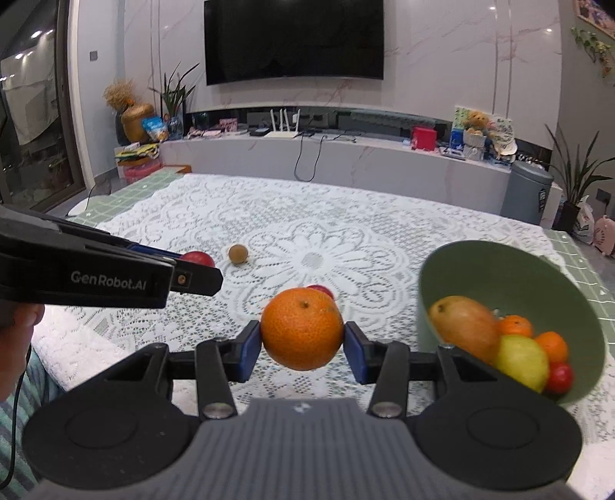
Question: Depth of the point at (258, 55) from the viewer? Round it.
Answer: Maybe 60 inches.

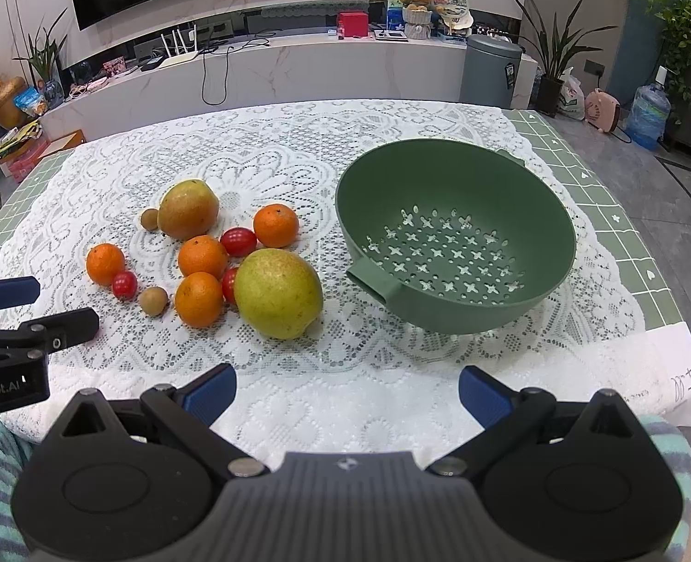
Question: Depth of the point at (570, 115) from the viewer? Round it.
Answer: Maybe 61 inches.

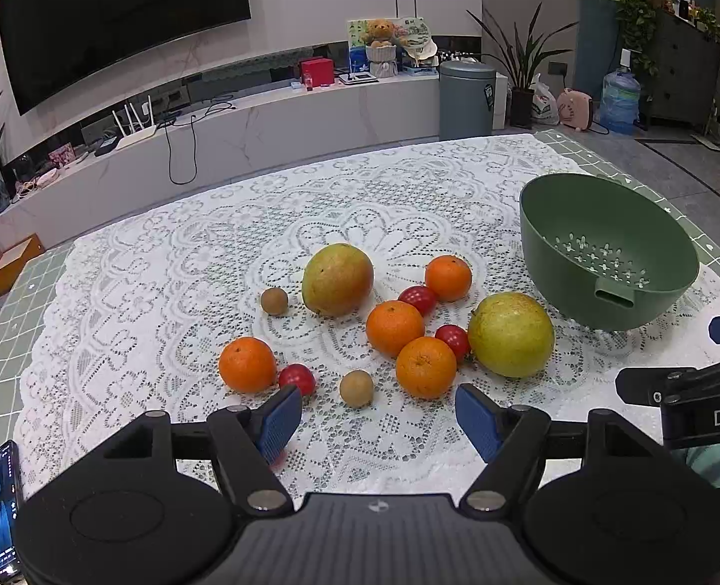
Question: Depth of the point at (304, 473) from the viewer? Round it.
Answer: Maybe 10 inches.

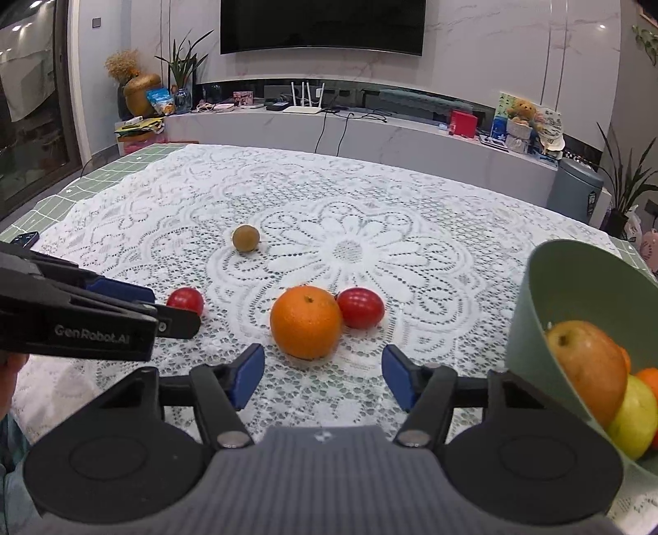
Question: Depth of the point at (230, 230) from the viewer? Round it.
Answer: Maybe 13 inches.

